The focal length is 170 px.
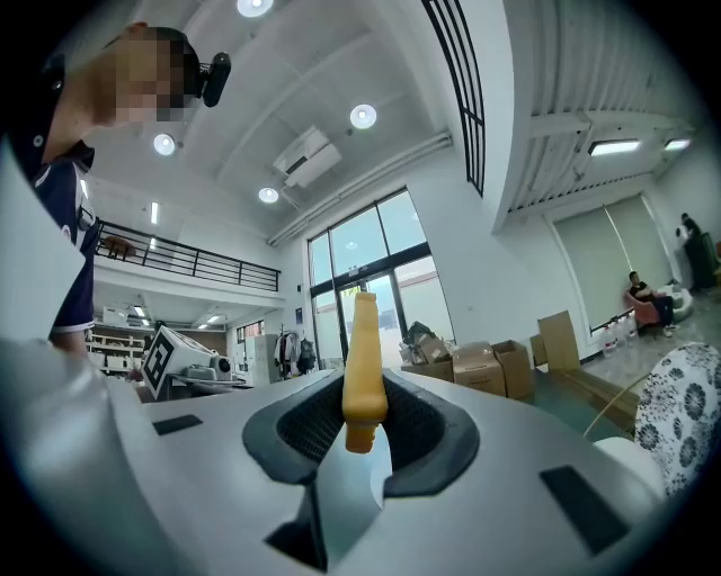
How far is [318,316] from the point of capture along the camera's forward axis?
180.06 inches

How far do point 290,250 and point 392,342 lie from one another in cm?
417.9

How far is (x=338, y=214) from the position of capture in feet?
14.416

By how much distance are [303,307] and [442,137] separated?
5405mm

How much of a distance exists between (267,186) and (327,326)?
4448 mm

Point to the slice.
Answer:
(364, 349)

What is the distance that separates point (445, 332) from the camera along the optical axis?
295.1 centimetres

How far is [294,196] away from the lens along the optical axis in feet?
15.121

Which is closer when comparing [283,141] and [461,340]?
[461,340]

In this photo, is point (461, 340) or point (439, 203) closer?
point (461, 340)

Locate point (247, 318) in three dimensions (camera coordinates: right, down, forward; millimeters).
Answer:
(-4573, 1314, 5945)

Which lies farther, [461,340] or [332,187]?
[332,187]

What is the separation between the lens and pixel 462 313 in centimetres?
264.7

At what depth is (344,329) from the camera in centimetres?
408.7

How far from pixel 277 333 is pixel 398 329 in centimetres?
370.5

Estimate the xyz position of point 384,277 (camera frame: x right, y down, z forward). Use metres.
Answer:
(0.510, -0.198, 3.833)

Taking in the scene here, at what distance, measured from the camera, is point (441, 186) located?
315.2cm

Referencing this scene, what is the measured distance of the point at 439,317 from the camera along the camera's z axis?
305.7cm
